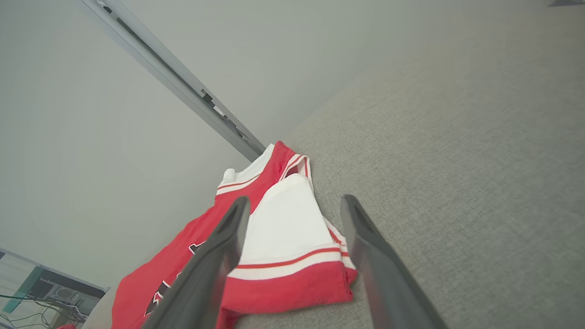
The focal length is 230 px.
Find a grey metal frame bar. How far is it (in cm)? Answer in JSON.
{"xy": [119, 23], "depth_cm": 49.1}
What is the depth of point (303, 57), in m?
0.604
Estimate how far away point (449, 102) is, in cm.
22.4
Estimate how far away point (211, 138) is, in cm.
68.6
